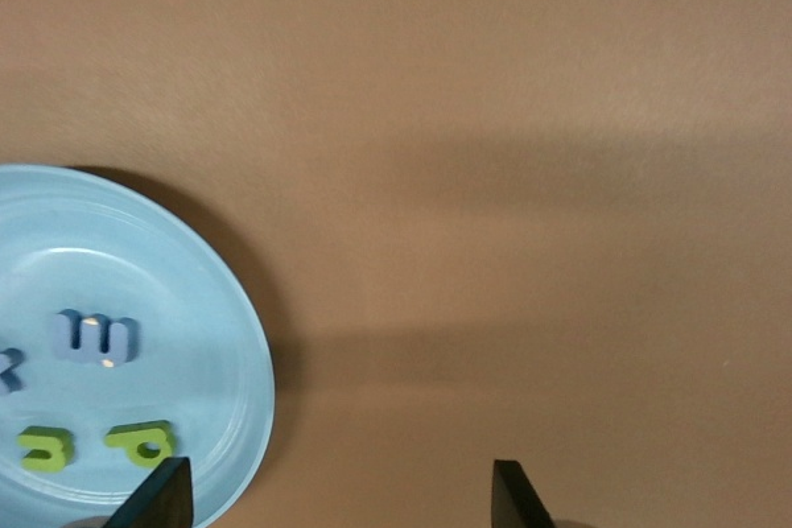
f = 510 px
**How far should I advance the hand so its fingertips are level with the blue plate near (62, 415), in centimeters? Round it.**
About 10 centimeters

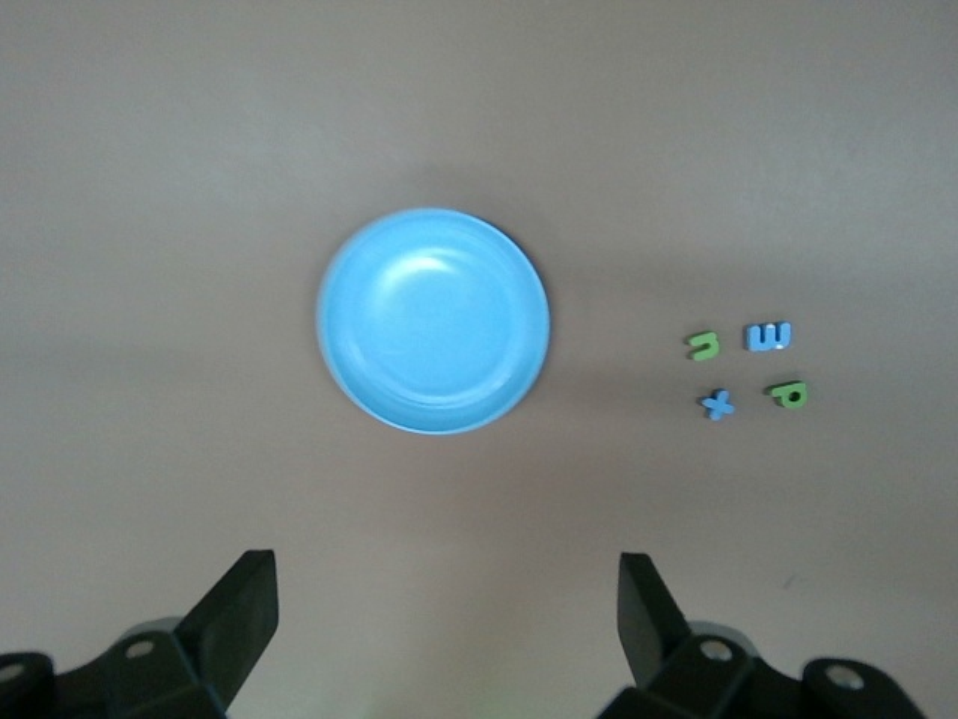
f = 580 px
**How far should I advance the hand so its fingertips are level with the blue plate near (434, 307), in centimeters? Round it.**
About 37 centimeters

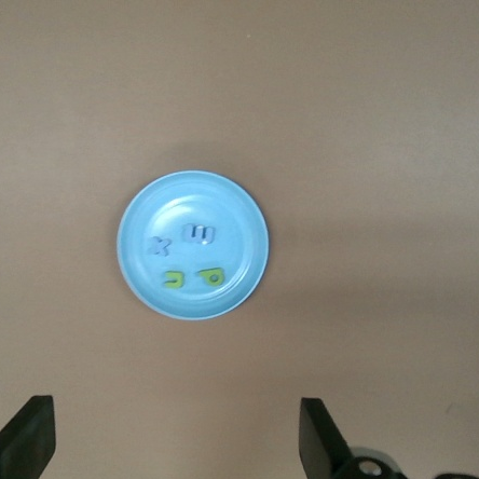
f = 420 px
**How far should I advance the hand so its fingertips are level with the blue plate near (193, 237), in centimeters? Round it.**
About 41 centimeters

